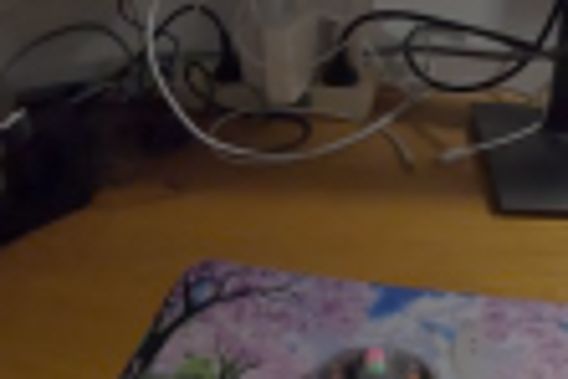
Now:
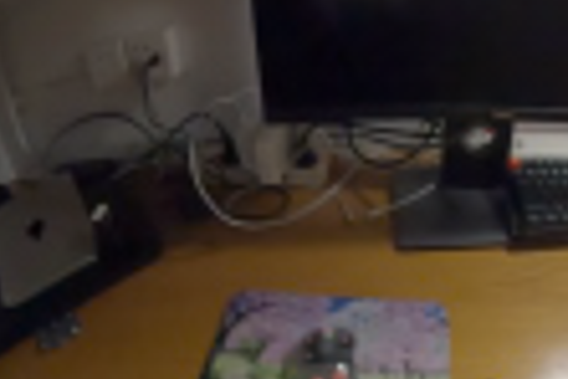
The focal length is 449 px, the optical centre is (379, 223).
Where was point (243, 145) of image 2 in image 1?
[246, 42]
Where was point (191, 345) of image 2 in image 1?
[98, 354]
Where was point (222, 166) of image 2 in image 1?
[215, 82]
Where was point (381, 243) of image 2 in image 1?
[465, 199]
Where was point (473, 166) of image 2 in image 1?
out of view
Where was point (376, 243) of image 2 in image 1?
[456, 198]
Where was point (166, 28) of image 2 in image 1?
out of view
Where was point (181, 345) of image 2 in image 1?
[82, 351]
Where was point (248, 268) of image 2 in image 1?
[227, 224]
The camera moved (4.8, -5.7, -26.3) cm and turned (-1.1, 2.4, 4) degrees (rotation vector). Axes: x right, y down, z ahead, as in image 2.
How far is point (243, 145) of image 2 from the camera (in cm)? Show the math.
Same point in image 1: (246, 42)
Lens distortion: too large to triangulate
Estimated depth ≈ 66.7 cm
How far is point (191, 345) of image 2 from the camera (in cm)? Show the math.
Same point in image 1: (98, 354)
Lens distortion: too large to triangulate
Estimated depth ≈ 47.5 cm
